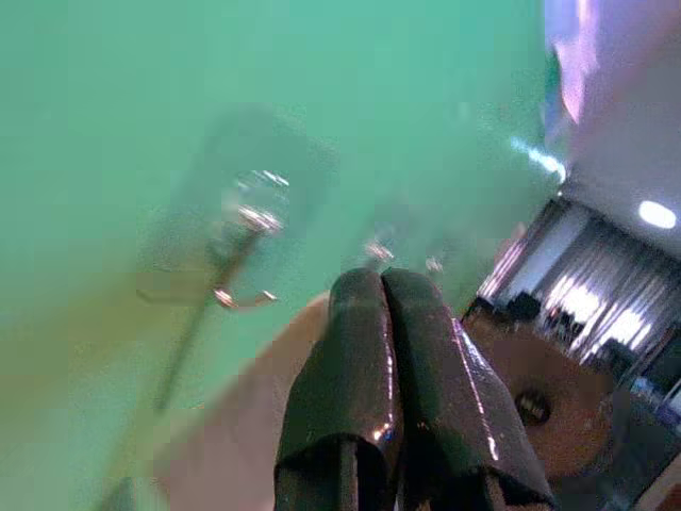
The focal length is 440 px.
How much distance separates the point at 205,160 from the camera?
0.10 metres

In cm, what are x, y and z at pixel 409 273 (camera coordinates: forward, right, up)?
(9.4, 1.4, -0.4)

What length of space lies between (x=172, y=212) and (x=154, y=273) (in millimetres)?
16

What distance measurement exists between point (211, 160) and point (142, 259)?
1.11 inches

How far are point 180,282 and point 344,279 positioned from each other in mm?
49

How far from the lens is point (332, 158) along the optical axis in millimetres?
129

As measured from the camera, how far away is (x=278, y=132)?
11.0cm

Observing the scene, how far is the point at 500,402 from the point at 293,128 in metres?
0.08

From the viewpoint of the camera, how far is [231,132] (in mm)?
100

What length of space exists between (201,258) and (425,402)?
75mm

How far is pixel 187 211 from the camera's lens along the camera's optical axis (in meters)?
0.10

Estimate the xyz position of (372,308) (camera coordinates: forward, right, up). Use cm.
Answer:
(7.3, 0.5, -0.9)

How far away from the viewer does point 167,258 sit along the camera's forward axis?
4.17 inches

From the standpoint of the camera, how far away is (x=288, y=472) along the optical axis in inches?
2.37

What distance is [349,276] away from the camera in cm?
8.9

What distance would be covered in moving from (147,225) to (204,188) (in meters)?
0.02

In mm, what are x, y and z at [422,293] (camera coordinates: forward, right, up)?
(82, 15, -7)

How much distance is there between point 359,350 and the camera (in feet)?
0.21
